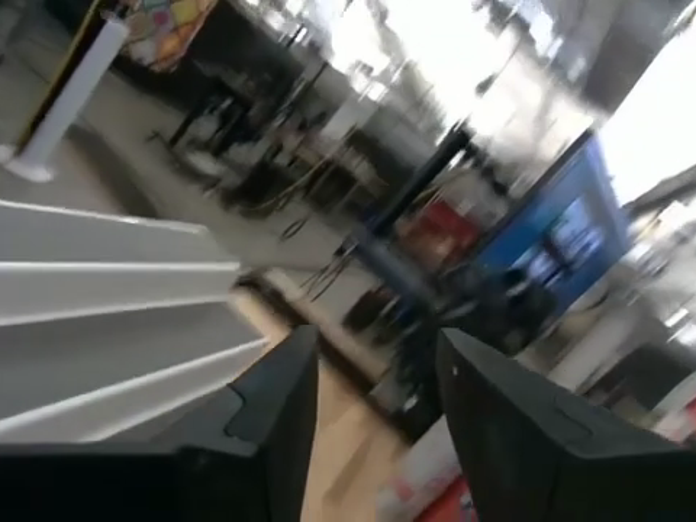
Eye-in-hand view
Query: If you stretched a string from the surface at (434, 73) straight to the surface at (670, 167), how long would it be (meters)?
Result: ~2.191 m.
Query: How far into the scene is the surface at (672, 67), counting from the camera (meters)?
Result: ~3.492 m.
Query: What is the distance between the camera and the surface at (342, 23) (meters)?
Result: ~4.385 m.
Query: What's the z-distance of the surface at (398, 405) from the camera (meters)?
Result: ~0.777 m.
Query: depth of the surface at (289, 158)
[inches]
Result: ~186.5 in.
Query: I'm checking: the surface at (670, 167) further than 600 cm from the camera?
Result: No.
